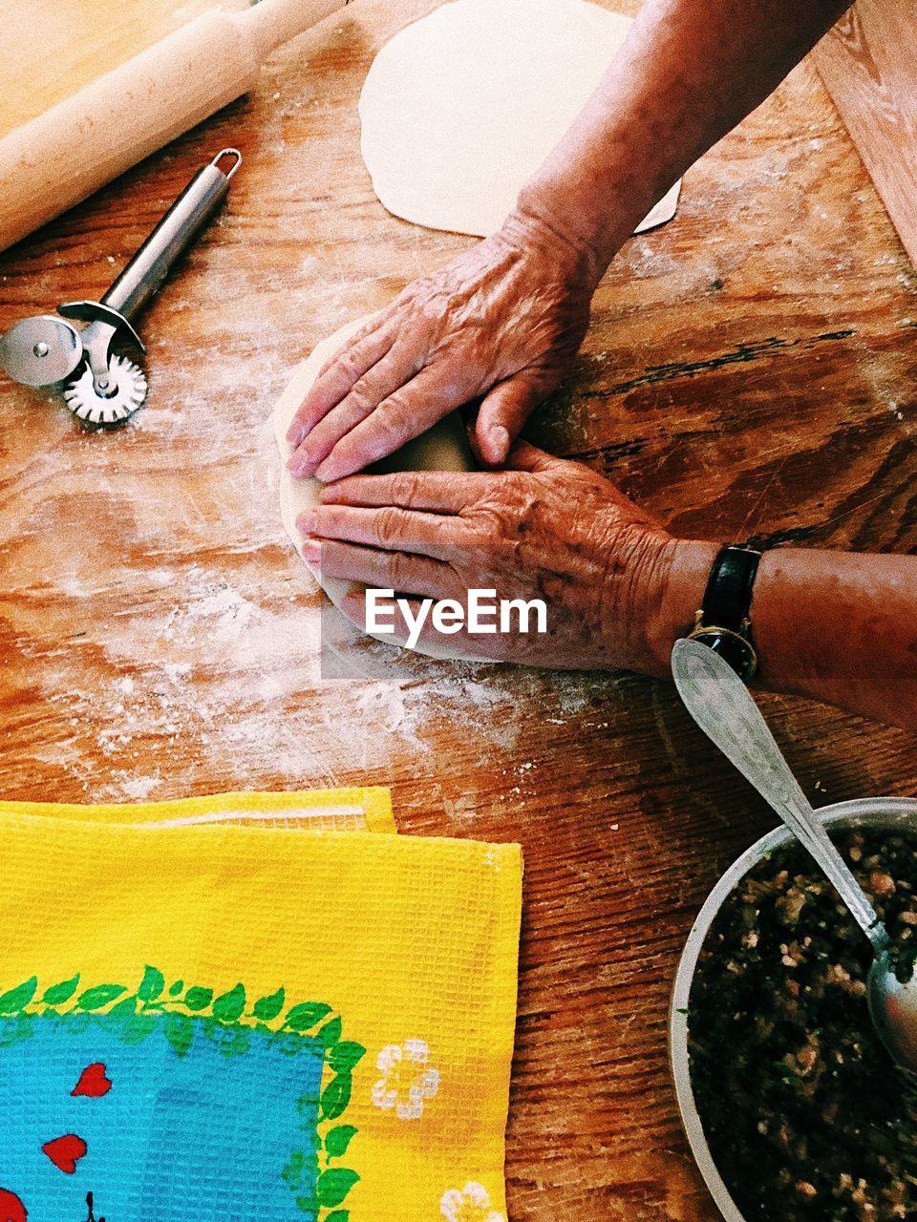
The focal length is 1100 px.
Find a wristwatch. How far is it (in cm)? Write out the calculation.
Pixel: (730, 609)
Edges: (732, 544), (736, 673)
Span in the image = sqrt((736 - 732)^2 + (673 - 544)^2) = 129 px
Physical span: about 5.4 cm
Depth = focal length * physical span / span in the image = 1100 * 5.4 / 129 = 46.0 cm
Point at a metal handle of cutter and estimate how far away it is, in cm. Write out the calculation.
Pixel: (171, 237)
Edges: (117, 310), (236, 149)
Span in the image = sqrt((236 - 117)^2 + (310 - 149)^2) = 200 px
Physical span: about 9.8 cm
Depth = focal length * physical span / span in the image = 1100 * 9.8 / 200 = 53.9 cm
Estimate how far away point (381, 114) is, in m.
0.58
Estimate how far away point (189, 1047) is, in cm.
41.9
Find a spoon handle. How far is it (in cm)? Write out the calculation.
Pixel: (762, 765)
Edges: (676, 641), (886, 943)
Span in the image = sqrt((886 - 676)^2 + (943 - 641)^2) = 368 px
Physical span: about 14.5 cm
Depth = focal length * physical span / span in the image = 1100 * 14.5 / 368 = 43.3 cm
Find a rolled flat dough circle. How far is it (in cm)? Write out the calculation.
Pixel: (407, 457)
Edges: (312, 349), (439, 658)
Span in the image = sqrt((439 - 312)^2 + (658 - 349)^2) = 334 px
Physical span: about 15.7 cm
Depth = focal length * physical span / span in the image = 1100 * 15.7 / 334 = 51.7 cm
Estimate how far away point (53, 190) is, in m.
0.53
